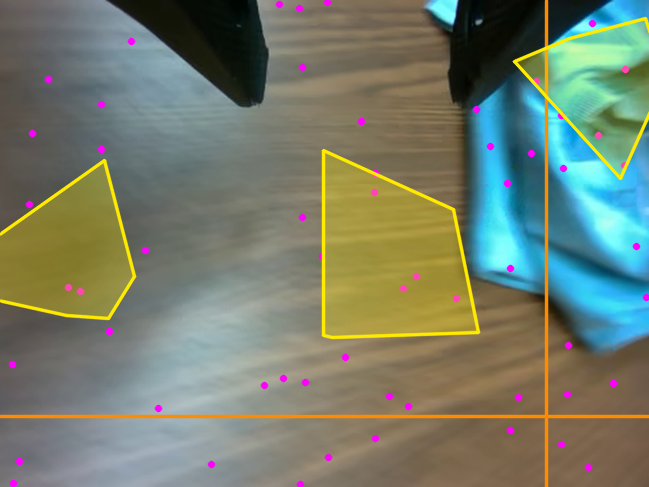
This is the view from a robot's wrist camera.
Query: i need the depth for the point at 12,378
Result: Approximately 146 millimetres.
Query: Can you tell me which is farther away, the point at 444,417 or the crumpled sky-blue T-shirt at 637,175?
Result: The crumpled sky-blue T-shirt at 637,175.
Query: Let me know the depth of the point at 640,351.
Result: Approximately 256 millimetres.
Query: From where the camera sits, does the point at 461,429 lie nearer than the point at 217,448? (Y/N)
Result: N.
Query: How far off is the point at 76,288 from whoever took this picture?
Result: Approximately 158 millimetres.
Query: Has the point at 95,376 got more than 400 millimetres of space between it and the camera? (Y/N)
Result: N.
